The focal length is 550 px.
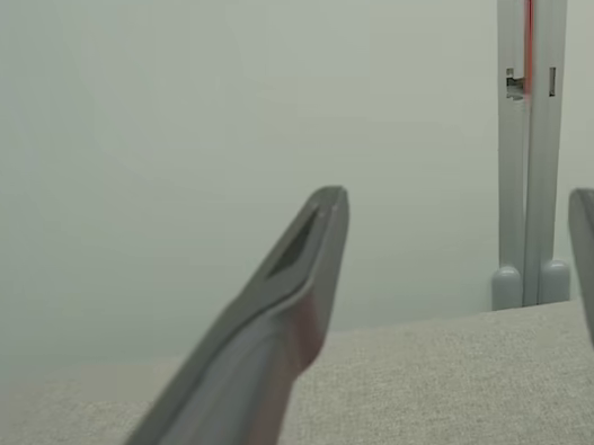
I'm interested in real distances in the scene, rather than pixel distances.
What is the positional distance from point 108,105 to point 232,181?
0.152 m

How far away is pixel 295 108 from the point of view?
0.631m

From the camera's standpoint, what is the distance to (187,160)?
0.667 m

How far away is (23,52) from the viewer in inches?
24.95

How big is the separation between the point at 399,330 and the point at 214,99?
35.1 cm

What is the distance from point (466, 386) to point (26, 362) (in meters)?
0.635

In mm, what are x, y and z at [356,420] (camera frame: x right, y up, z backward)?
(35, -115, -328)

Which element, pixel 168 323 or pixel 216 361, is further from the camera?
pixel 168 323

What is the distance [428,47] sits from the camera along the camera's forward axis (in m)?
0.586

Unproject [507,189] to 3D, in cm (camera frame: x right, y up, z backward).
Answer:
(25.9, 3.9, -64.7)

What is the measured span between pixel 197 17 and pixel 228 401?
58.7 centimetres

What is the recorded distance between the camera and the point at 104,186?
2.261 feet

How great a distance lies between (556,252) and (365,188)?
0.883 ft

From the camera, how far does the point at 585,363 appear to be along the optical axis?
0.329 meters

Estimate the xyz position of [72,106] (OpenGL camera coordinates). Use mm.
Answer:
(-233, 126, -653)

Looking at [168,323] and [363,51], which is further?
[168,323]

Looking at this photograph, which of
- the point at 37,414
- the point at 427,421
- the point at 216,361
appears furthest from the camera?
the point at 37,414

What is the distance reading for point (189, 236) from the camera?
706mm

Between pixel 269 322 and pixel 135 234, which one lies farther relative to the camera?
pixel 135 234

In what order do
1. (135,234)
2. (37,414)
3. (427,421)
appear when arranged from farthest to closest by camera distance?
(135,234), (37,414), (427,421)

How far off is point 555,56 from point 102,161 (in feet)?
1.727

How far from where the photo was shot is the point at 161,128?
25.76 inches

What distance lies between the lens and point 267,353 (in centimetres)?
7.8
